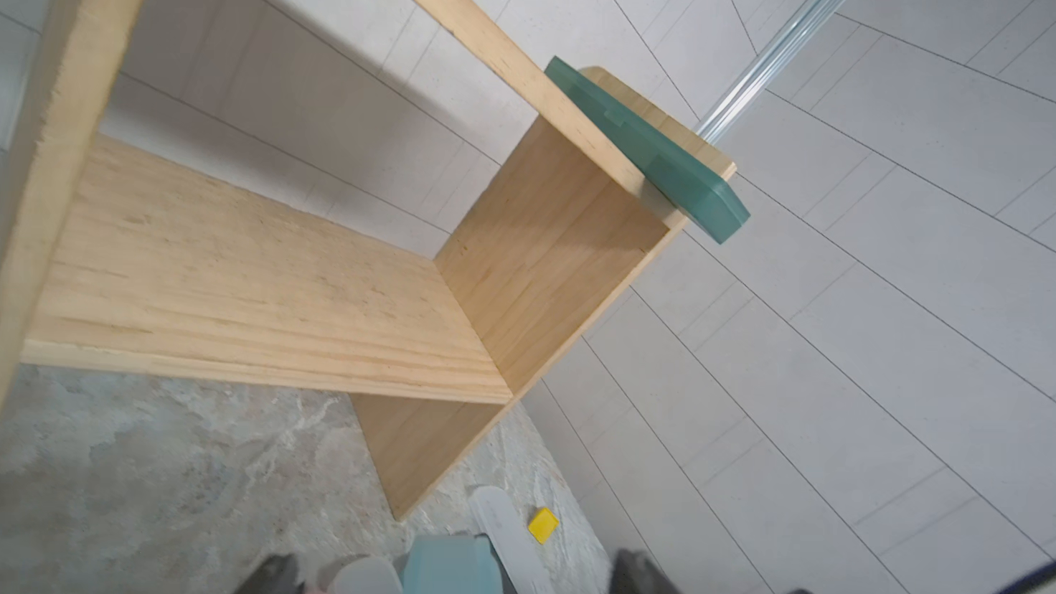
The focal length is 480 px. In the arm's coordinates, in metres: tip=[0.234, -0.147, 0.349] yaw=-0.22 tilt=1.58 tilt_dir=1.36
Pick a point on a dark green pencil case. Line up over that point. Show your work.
Dark green pencil case: pixel (648, 145)
Spot straight below the gripper: below the image
Gap right in the image ≈ 0.088 m
Gap up in the image ≈ 0.281 m
Image right, in the arm's axes = (cos(yaw), sin(yaw)) = (cos(-0.22), sin(-0.22)) = (0.976, -0.218)
Image up, in the arm's axes = (-sin(yaw), cos(yaw)) = (0.218, 0.976)
Move = gap right · image right + gap up · image up = 0.088 · (0.976, -0.218) + 0.281 · (0.218, 0.976) = (0.147, 0.255) m
New position = tip + move = (0.234, -0.147) + (0.147, 0.255) = (0.381, 0.108) m
Length of the move = √(0.147² + 0.255²) = 0.294 m
Lined up already (within 0.02 m)? 0.294 ≥ 0.02, so no
